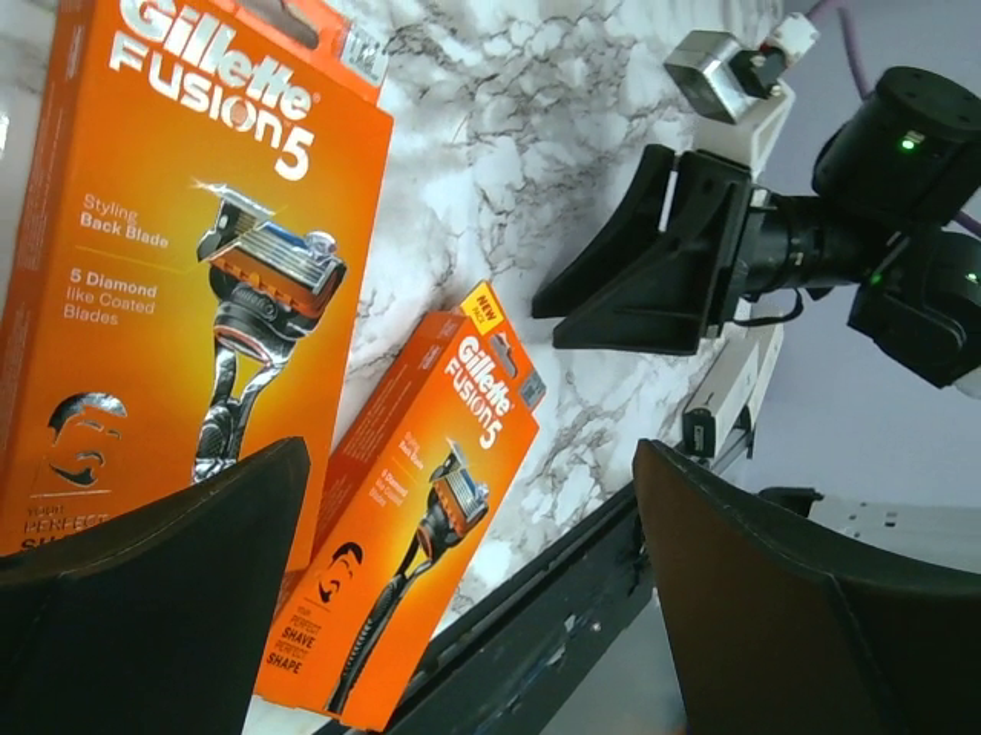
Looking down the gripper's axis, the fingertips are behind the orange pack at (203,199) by 7.0 centimetres.
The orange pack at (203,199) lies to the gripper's left.
